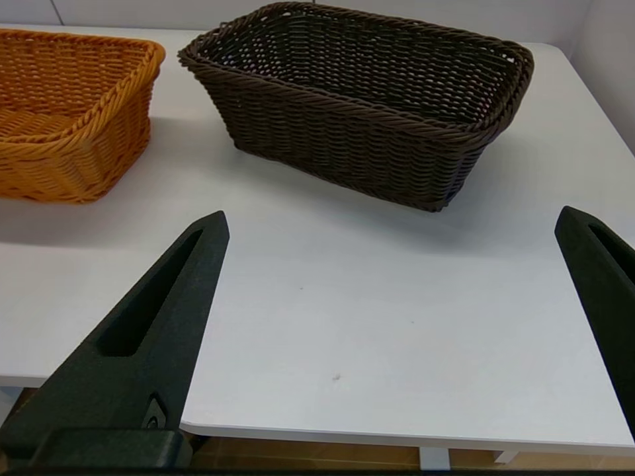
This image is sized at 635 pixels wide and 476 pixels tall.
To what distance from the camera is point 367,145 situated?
348 millimetres

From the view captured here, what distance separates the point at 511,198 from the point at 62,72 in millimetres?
488

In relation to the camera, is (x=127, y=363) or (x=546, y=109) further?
(x=546, y=109)

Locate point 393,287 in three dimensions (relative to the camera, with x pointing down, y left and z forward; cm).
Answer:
(3.8, -5.8, 32.1)

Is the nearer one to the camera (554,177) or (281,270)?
(281,270)

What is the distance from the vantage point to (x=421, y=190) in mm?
360

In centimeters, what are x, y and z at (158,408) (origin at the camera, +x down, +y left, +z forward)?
(3.1, 2.9, 8.1)

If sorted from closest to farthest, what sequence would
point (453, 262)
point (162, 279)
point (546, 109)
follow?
point (162, 279), point (453, 262), point (546, 109)

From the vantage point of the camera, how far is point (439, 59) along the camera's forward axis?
44.9cm

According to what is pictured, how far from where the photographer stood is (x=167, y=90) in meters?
0.569

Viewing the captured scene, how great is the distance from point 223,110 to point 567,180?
34.5cm

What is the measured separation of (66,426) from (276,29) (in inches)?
19.85

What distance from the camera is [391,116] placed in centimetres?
31.2

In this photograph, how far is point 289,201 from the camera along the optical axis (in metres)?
0.399

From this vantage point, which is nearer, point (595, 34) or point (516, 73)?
point (516, 73)

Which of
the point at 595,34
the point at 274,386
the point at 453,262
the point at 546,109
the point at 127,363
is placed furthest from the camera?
the point at 595,34

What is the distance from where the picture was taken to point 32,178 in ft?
1.231

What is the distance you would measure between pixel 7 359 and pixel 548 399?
0.349m

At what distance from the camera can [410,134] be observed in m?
0.310

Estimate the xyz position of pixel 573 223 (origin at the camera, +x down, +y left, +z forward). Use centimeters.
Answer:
(-0.4, -6.9, 10.9)

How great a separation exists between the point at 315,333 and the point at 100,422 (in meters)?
0.236

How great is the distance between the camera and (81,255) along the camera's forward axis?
36.2cm

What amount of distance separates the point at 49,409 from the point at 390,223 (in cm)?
32.5
